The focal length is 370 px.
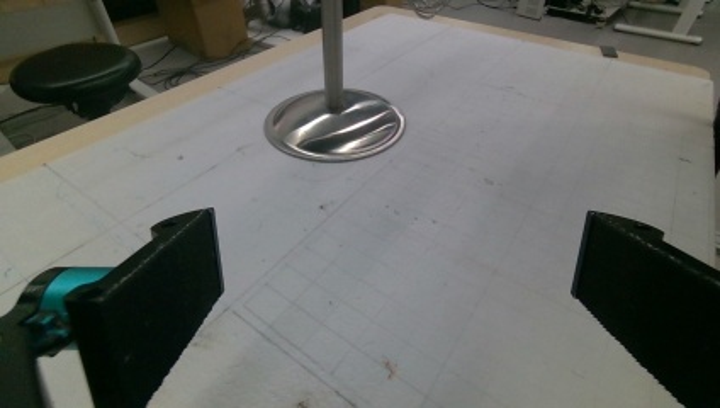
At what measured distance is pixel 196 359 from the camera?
20.6 centimetres

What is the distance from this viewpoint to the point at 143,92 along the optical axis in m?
1.653

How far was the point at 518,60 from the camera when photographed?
52.9 cm

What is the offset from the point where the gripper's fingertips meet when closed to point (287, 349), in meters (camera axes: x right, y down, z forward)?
(-0.051, 0.076, 0.098)

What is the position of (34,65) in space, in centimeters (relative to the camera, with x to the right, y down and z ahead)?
(-91.0, -38.7, 102.4)

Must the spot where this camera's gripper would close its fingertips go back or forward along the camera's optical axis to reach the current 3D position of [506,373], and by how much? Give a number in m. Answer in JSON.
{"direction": "forward", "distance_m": 0.088}

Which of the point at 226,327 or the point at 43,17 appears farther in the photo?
the point at 43,17

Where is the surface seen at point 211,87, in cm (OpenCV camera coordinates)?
(-18.7, -14.7, 46.2)

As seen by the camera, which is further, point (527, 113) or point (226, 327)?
point (527, 113)

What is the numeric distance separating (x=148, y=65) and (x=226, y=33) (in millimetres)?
461

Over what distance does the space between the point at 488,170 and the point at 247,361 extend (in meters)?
0.252

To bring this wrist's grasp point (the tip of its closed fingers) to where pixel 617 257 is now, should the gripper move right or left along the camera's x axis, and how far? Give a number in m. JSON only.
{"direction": "right", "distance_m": 0.043}

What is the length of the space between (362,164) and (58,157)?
0.292 metres

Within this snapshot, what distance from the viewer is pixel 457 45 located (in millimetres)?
573

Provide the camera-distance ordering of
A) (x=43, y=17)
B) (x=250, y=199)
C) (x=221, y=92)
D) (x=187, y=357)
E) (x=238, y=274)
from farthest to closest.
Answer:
(x=43, y=17), (x=221, y=92), (x=250, y=199), (x=238, y=274), (x=187, y=357)

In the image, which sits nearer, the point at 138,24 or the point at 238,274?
the point at 238,274

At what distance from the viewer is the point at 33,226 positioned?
11.08 inches

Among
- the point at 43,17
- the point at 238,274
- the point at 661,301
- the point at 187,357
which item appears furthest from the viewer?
the point at 43,17

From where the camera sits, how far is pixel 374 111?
402 mm

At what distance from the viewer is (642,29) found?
7.628ft

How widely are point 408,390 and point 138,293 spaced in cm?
16.9

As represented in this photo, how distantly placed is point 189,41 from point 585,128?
2.237 m

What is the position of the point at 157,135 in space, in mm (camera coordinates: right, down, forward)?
(-211, -71, 380)

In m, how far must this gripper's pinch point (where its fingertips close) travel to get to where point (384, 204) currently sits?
0.189

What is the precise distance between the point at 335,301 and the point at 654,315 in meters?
0.187

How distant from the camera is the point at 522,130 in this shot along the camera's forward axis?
38.9 centimetres

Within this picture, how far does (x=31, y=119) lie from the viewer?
1640 mm
